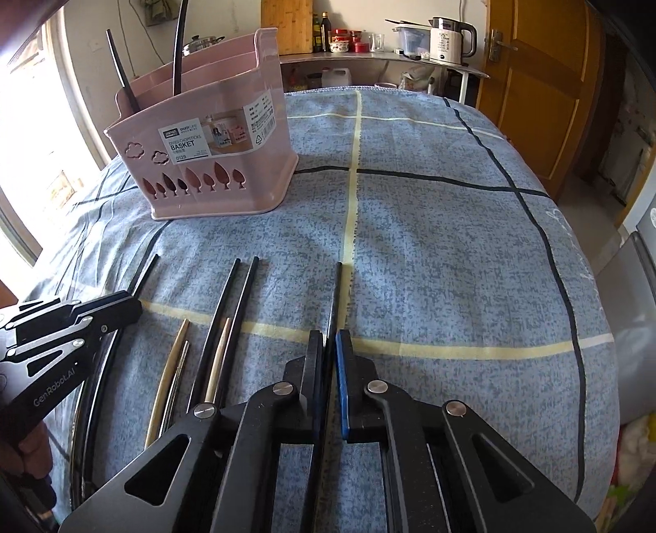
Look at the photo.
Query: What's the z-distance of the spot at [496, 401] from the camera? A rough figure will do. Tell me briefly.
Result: From the viewpoint of this photo, the spot at [496, 401] is 10 cm away.
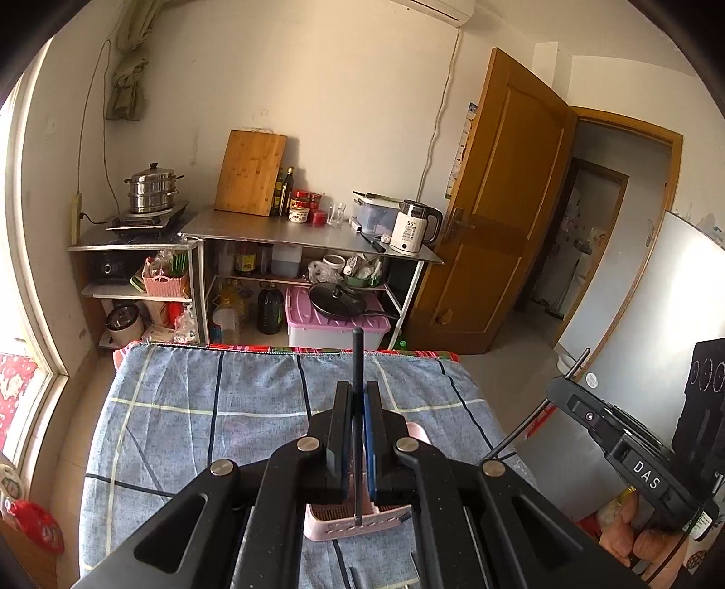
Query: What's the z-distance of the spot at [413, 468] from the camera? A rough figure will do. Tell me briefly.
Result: From the viewpoint of this photo, the spot at [413, 468] is 7 cm away.
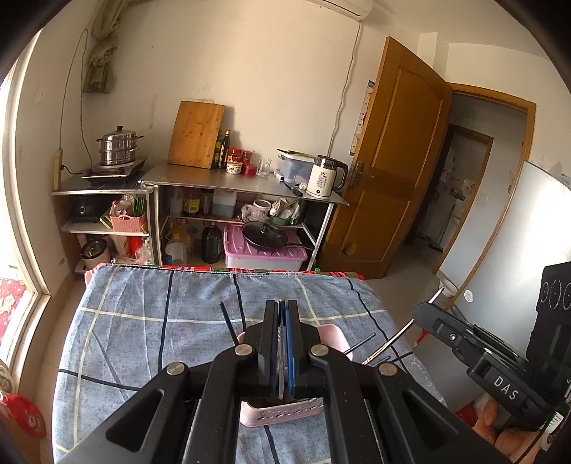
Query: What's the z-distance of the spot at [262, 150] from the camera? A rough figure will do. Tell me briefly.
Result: From the viewpoint of this photo, the spot at [262, 150] is 143 cm away.
